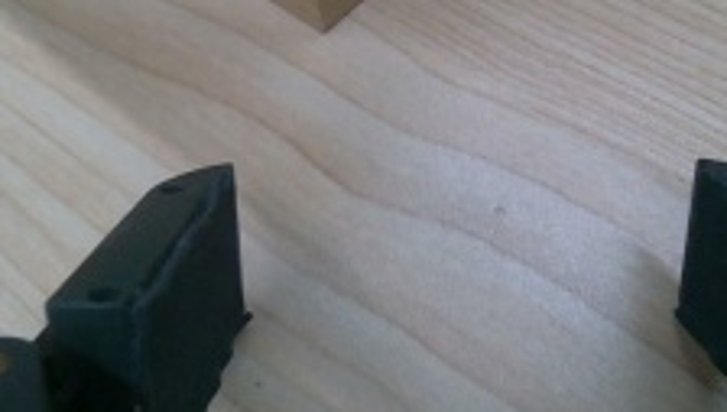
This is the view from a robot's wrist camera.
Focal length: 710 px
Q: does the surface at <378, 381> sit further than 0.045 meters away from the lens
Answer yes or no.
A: Yes.
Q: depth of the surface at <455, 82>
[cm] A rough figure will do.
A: Looks like 12 centimeters.
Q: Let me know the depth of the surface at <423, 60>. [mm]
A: That's 127 millimeters.
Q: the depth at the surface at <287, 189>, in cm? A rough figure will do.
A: 12 centimeters, roughly.
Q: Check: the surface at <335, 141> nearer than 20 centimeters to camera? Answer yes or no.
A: Yes.
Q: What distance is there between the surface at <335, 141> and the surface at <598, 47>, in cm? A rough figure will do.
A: It's about 5 centimeters.
